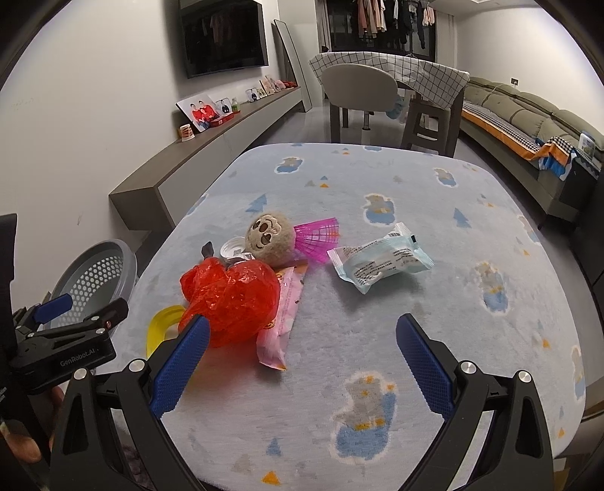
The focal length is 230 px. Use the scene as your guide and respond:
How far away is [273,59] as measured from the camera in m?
2.10

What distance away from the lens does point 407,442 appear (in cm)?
13.8

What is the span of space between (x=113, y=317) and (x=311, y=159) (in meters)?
0.48

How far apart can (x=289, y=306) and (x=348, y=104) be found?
104.4cm

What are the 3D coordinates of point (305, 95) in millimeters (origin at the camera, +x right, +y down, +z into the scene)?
(41, -2286, 2703)

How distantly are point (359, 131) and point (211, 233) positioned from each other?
7.114 ft

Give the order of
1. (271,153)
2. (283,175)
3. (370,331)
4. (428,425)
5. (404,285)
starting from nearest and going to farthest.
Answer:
(428,425), (370,331), (404,285), (283,175), (271,153)

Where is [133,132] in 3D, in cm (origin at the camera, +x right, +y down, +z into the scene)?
(-78.1, -57.9, 73.7)

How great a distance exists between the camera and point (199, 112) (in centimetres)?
104.8

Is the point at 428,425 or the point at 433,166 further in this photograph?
the point at 433,166

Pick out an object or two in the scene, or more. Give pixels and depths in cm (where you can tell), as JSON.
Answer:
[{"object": "plush toy", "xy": [268, 238], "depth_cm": 26.1}, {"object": "grey perforated bin", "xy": [94, 280]}, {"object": "light blue packet", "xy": [381, 261], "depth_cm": 23.8}, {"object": "white cap", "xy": [234, 247], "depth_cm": 31.6}, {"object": "pink wrapper", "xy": [281, 321]}, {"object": "yellow container", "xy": [162, 329], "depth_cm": 22.1}]

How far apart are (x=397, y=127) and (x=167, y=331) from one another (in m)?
2.78

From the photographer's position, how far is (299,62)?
2.40m

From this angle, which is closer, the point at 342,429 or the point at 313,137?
the point at 342,429

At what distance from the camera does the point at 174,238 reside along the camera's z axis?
0.35 m

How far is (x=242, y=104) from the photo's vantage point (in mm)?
1624

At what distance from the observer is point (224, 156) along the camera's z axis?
42.22 inches

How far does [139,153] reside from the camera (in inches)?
32.00
